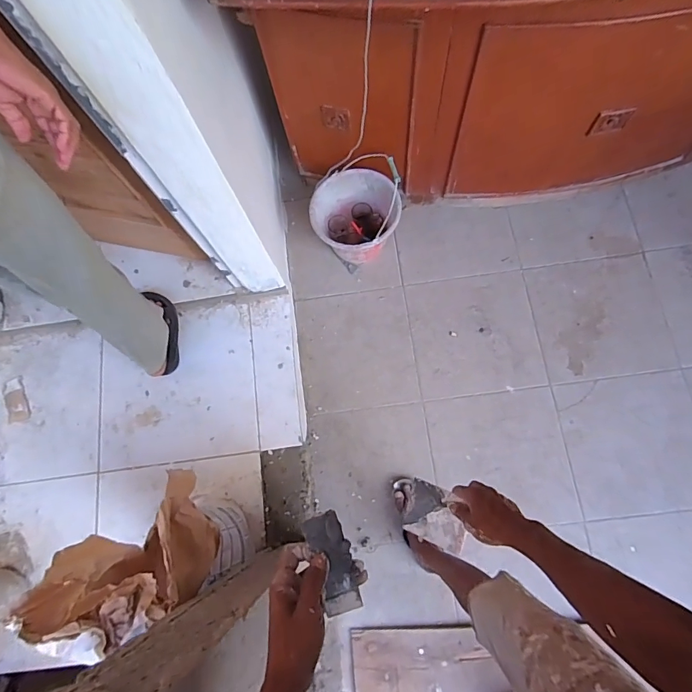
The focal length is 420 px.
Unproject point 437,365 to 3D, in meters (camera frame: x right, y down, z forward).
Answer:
(0.289, 0.063, 1.343)

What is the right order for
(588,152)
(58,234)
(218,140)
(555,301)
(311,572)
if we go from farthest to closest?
(555,301) → (588,152) → (218,140) → (58,234) → (311,572)

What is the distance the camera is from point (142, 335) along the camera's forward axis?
3.724 ft

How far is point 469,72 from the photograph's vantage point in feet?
3.156

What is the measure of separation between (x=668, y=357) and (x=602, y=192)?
0.573 metres

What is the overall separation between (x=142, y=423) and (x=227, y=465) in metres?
0.299

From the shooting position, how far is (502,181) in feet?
4.542

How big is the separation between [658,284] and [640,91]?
1.922ft

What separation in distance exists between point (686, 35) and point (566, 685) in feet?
4.120

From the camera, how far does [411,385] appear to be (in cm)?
134.6

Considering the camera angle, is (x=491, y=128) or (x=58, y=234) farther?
(x=491, y=128)

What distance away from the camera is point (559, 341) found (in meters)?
1.335

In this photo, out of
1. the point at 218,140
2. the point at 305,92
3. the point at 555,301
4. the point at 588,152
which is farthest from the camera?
the point at 555,301

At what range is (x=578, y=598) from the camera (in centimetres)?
46.7

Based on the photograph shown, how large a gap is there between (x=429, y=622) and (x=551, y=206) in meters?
1.335

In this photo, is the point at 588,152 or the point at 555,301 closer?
the point at 588,152

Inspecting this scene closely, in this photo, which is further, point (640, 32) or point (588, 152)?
point (588, 152)

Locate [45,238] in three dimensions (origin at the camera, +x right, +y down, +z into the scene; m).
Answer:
(-0.541, -0.194, 0.762)

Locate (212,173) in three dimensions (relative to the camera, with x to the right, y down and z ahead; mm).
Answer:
(-263, -341, 834)

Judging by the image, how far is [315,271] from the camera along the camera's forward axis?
4.813 ft

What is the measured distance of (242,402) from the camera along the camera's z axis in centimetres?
129.3

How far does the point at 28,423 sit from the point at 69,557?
0.580 metres

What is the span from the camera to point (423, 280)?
55.70 inches
